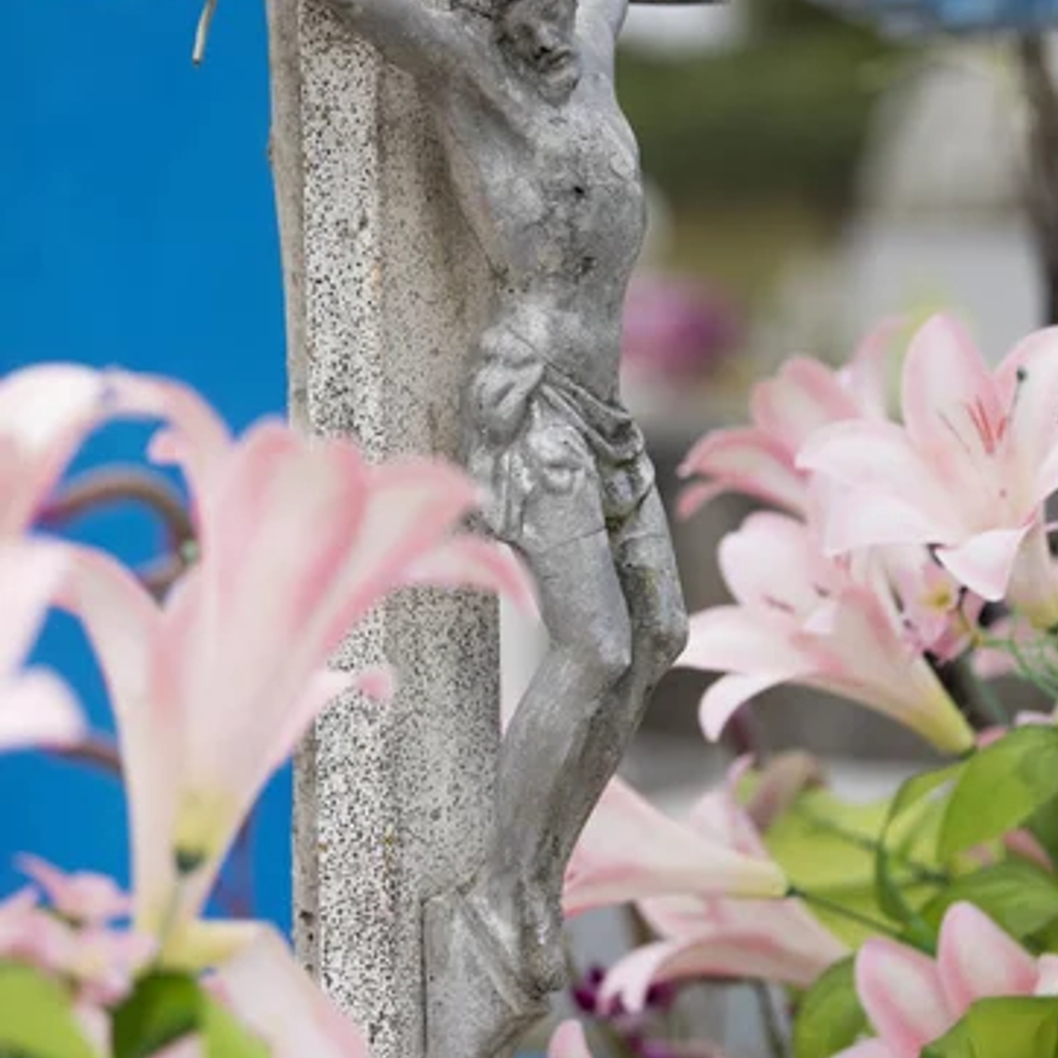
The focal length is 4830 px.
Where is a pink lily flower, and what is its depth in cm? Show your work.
Location: (255, 632)
Edge pixels: (138, 925), (360, 457)
Apparent size = √((360 − 138)² + (925 − 457)²) = 518 px
Actual size ≈ 13.0 cm
Depth = focal length × actual size / apparent size = 4830 × 13.0 / 518 = 121.2 cm
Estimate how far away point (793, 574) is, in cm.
188.8
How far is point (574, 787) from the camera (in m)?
1.79
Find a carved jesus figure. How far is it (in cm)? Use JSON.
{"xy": [533, 346], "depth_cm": 177.3}
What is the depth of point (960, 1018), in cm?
176.5
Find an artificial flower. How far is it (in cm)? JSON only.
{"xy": [965, 463], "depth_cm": 175.4}
